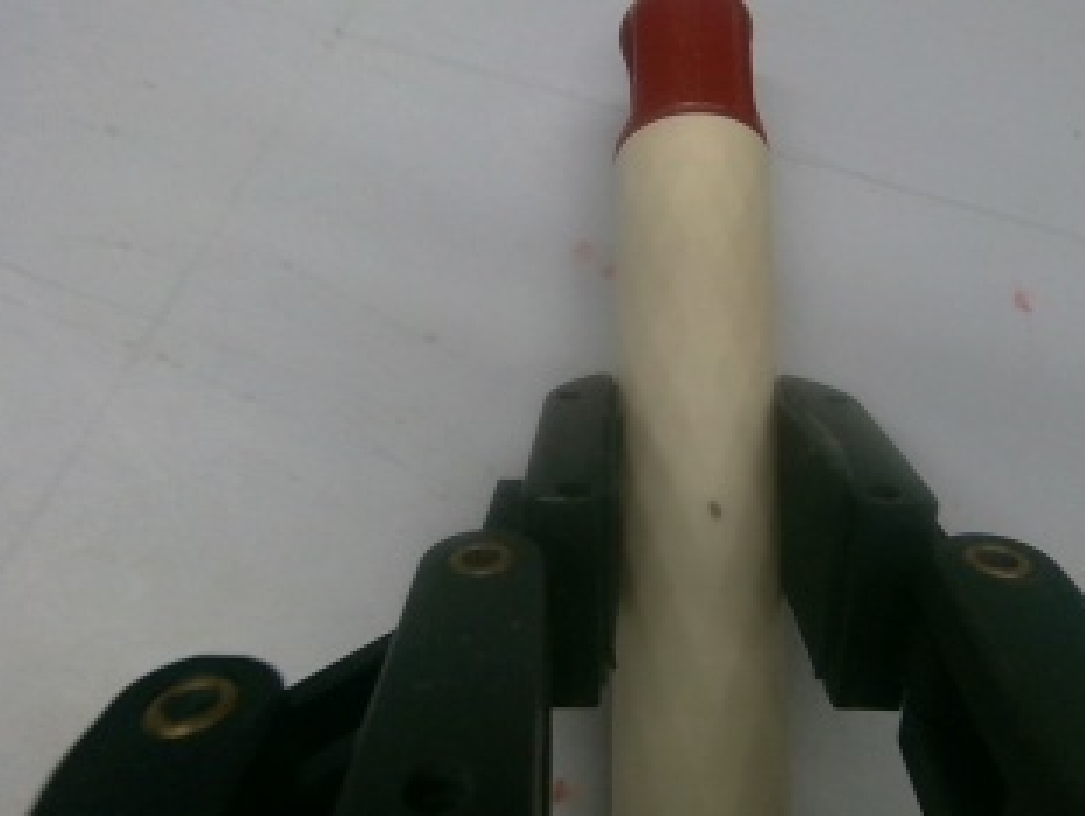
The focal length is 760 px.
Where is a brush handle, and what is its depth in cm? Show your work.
Pixel: (691, 316)
Edges: (624, 420), (771, 420)
Size in the image = 771 - 624 = 147 px
Real size ≈ 1.8 cm
Distance = focal length × real size / size in the image = 760 × 1.8 / 147 = 9.3 cm
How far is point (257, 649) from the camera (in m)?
0.106
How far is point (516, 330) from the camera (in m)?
0.125
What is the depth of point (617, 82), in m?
0.145
